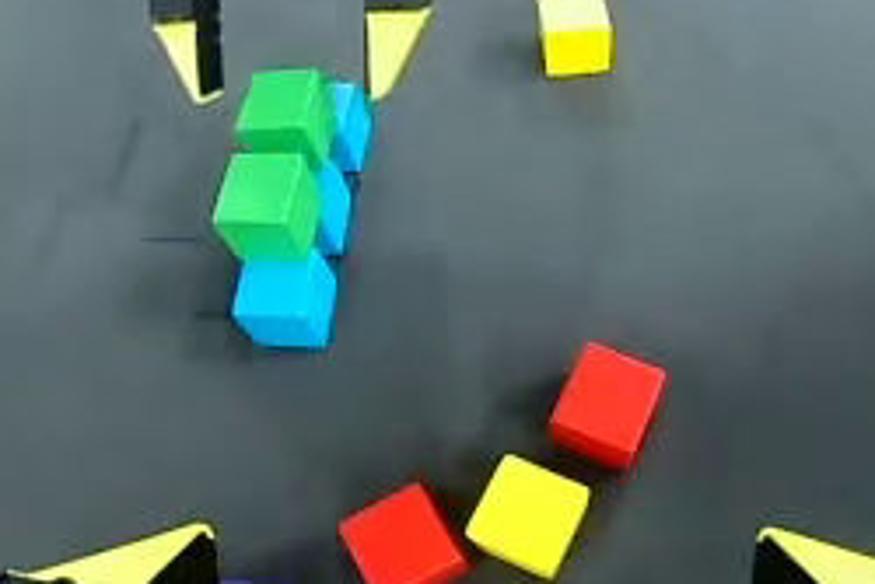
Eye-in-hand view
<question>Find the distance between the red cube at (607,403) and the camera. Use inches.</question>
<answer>9.3 in</answer>
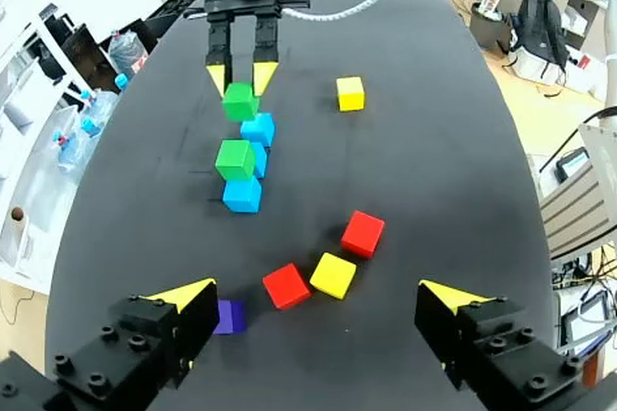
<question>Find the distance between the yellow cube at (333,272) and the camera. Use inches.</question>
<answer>8.7 in</answer>
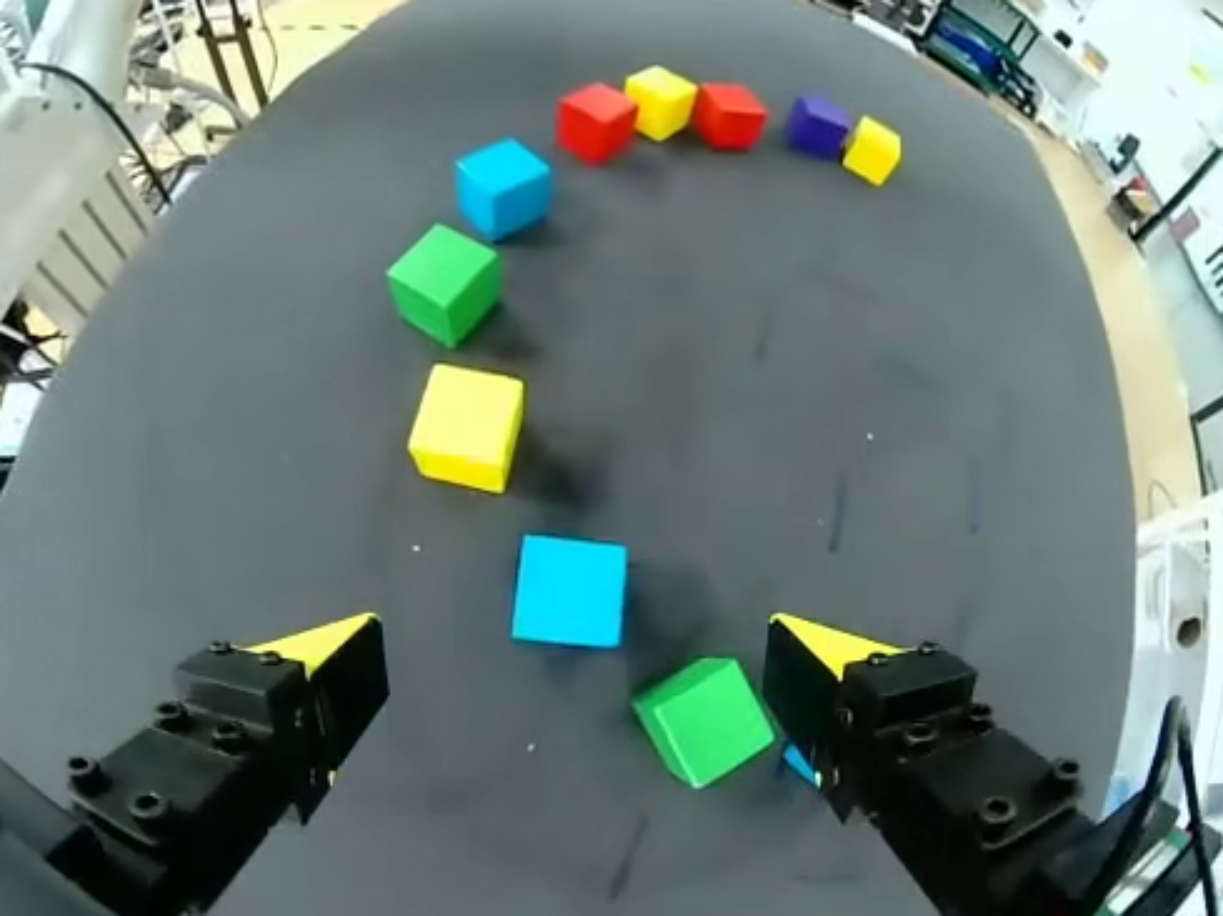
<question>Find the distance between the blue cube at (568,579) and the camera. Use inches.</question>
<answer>5.8 in</answer>
